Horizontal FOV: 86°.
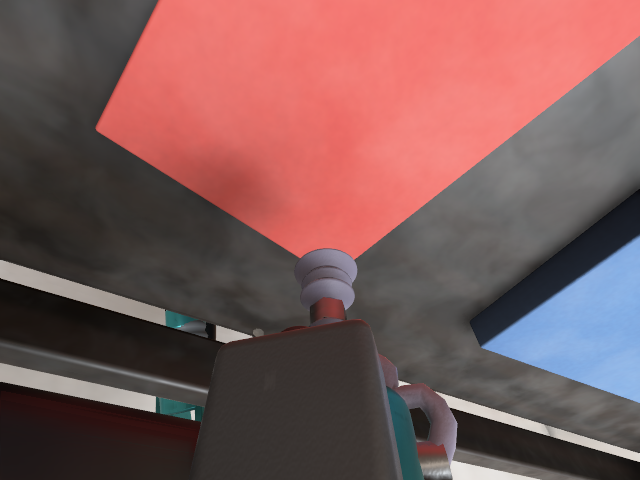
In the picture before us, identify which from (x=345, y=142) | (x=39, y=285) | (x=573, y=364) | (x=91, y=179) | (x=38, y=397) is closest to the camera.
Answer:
(x=38, y=397)

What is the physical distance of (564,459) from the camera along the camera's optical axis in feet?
1.493

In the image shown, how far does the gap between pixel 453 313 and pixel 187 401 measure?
0.239 meters

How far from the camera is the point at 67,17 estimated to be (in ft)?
0.509

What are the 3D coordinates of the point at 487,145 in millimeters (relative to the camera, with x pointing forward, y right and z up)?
(177, 87, 49)

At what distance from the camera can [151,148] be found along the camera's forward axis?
17.3 cm

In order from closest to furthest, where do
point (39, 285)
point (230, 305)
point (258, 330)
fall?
point (258, 330), point (230, 305), point (39, 285)

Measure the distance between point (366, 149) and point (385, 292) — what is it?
140mm

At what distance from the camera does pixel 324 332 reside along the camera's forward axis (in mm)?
64

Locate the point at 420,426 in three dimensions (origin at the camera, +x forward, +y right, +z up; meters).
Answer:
(0.365, 0.108, -0.200)

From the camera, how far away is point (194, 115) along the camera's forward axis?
0.535 ft

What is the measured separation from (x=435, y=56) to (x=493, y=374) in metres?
0.343

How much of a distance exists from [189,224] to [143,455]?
0.152 metres

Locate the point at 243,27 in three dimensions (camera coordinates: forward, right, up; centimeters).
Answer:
(14.1, -3.2, 8.8)

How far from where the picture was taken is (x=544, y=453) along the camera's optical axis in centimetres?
44.2

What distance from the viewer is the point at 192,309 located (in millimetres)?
286

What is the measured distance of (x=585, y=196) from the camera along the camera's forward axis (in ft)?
0.739

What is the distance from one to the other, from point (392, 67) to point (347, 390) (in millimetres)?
143

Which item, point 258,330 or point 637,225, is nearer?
point 258,330

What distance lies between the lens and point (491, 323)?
0.284m

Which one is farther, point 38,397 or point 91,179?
point 91,179

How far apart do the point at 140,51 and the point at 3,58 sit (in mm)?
80

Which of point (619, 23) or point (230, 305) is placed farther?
point (230, 305)
